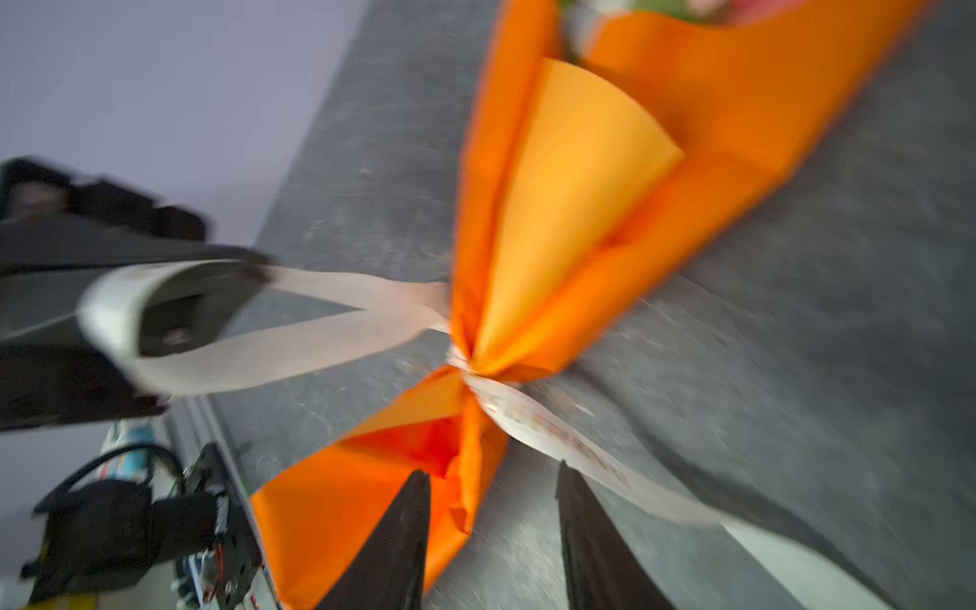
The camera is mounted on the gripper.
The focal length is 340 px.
Operator: Can you tell me whether moving the gripper 7.1 centimeters forward would leave its fingertips short of the cream ribbon at (401, 308)?
Robot: yes
Operator: Which way — right or left — should the gripper move to back off from the cream ribbon at (401, 308)?
Robot: right
